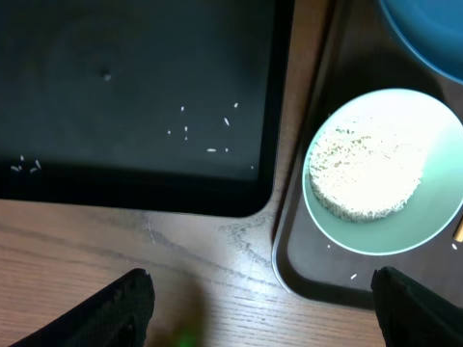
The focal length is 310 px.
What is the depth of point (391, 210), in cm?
26.0
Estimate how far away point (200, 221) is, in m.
0.273
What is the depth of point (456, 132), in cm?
21.2
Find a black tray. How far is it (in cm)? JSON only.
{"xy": [78, 72], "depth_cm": 23.7}
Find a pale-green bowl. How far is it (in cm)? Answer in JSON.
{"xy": [385, 236], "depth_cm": 24.7}
